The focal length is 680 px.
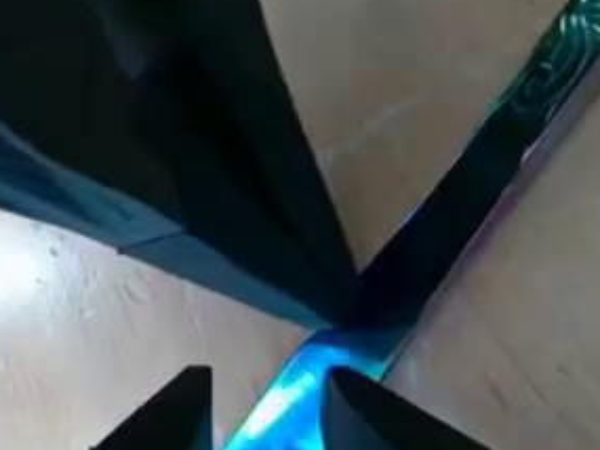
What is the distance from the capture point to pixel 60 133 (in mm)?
90

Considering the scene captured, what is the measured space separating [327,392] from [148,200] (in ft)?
0.127

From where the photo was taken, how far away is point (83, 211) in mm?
102

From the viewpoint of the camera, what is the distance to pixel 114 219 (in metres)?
0.103

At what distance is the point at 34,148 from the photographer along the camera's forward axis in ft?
0.290

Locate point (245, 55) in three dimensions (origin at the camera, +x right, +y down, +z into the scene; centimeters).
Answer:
(-0.9, -2.6, 10.9)

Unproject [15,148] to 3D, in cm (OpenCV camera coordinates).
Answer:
(-3.9, -1.1, 9.0)

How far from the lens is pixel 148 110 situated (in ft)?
0.334

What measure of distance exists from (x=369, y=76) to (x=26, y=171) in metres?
0.066

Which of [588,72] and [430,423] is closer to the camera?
[430,423]

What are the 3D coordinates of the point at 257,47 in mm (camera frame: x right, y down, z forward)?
(-7, -28, 110)

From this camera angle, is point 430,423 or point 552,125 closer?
point 430,423

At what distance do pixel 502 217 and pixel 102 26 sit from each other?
2.63 inches

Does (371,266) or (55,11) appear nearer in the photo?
(55,11)

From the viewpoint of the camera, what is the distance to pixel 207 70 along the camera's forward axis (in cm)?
10.5

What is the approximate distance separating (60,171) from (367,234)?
0.058 meters

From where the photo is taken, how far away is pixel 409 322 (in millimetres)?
117

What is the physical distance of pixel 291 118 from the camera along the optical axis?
0.113 m

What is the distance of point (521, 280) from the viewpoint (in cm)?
10.9

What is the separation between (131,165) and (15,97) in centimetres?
1.9

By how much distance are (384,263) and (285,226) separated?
0.020 m
